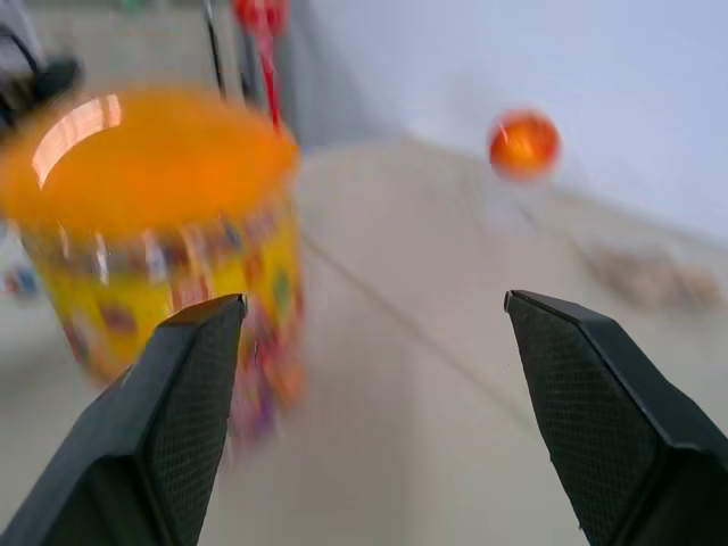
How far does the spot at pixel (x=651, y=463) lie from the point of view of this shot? 58 mm
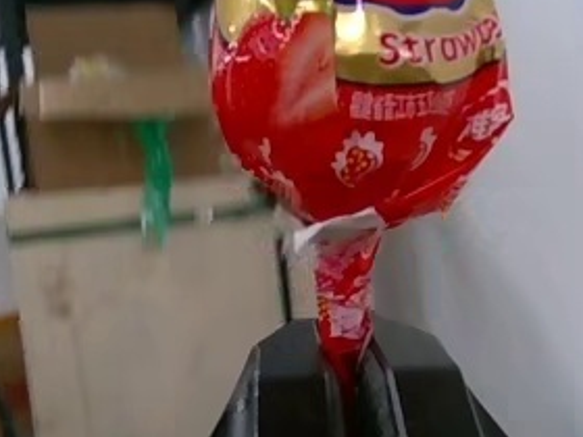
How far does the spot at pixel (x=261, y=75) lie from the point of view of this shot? 82 mm
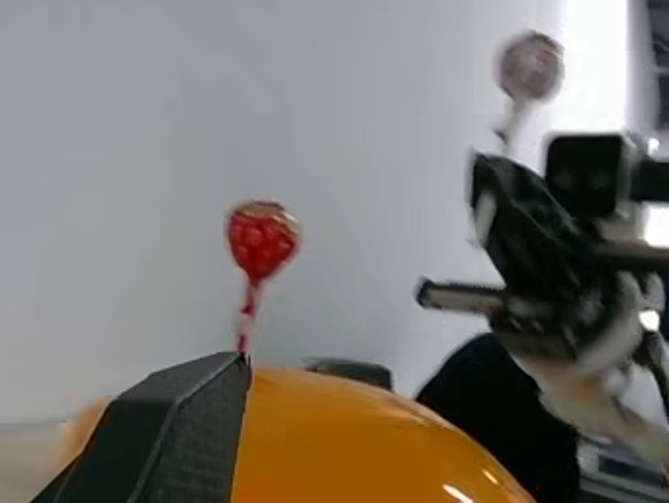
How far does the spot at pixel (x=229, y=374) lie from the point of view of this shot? 95 mm
